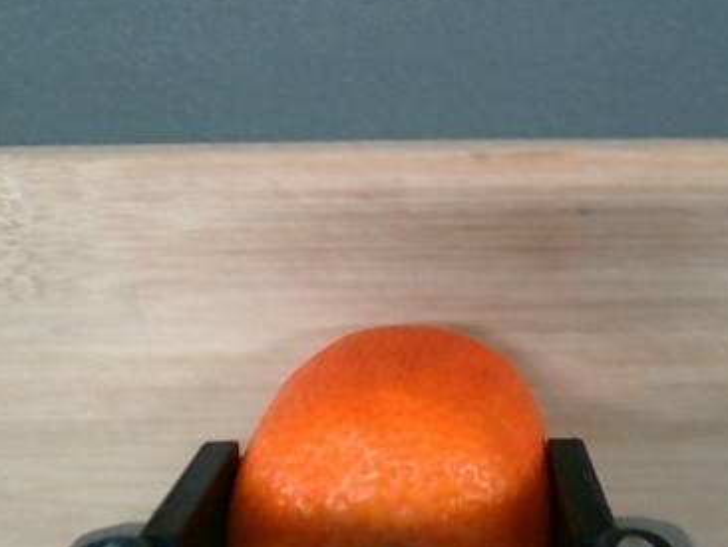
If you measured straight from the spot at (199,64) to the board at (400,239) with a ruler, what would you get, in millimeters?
~64 mm

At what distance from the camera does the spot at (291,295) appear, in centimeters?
I'd say 18.9 cm.

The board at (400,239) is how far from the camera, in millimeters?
182 mm, roughly.

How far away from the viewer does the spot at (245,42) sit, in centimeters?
About 18.4 cm from the camera.

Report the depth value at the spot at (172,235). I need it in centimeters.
The depth is 18.8 cm.

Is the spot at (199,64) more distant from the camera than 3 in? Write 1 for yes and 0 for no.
1

